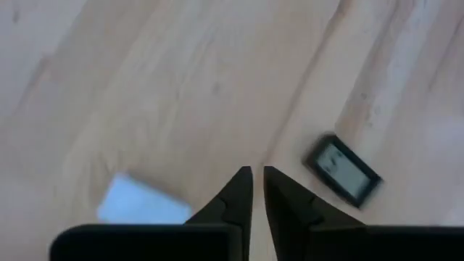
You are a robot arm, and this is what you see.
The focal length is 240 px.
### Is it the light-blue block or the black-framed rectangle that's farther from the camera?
The black-framed rectangle

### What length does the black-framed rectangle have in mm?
62 millimeters

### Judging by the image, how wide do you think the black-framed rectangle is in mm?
34 millimeters

